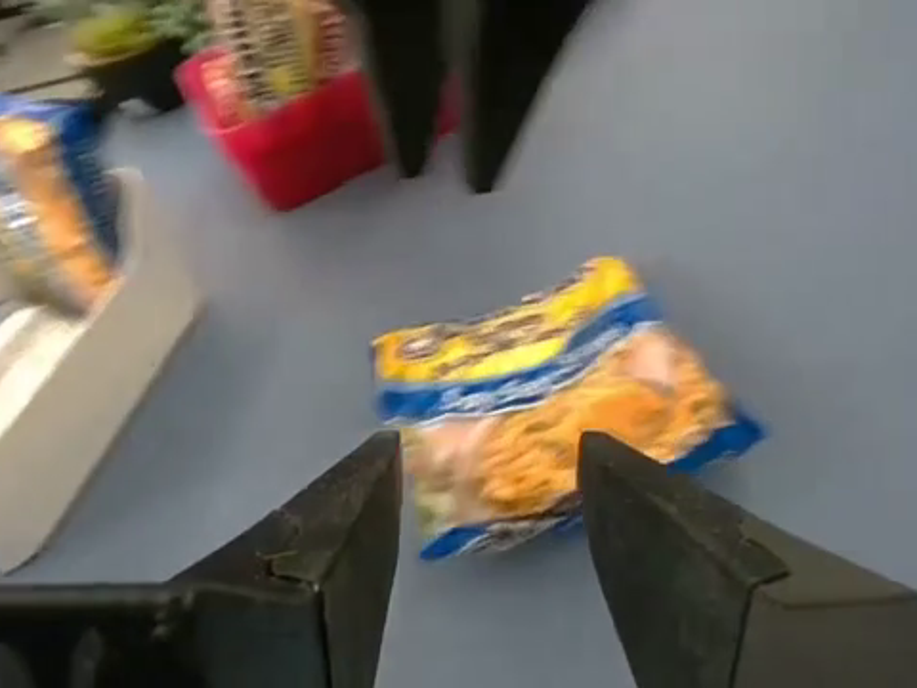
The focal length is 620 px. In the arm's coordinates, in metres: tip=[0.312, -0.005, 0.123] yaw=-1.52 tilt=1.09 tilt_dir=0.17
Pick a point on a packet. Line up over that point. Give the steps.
Packet: at (6, 146)
Where the gripper would land: (556, 658)
Offset right in the picture ≈ -0.212 m
Offset up in the picture ≈ 0.195 m
Picture right, in the arm's axes = (cos(yaw), sin(yaw)) = (cos(-1.52), sin(-1.52)) = (0.051, -0.999)
Picture up, in the arm's axes = (-sin(yaw), cos(yaw)) = (0.999, 0.051)
Move = offset right × picture right + offset up × picture up = -0.212 × (0.051, -0.999) + 0.195 × (0.999, 0.051) = (0.184, 0.222) m
New position = tip + move = (0.312, -0.005) + (0.184, 0.222) = (0.496, 0.217) m
Distance to move = √(0.184² + 0.222²) = 0.288 m
Already lined up (within 0.02 m)? 0.288 ≥ 0.02, so no
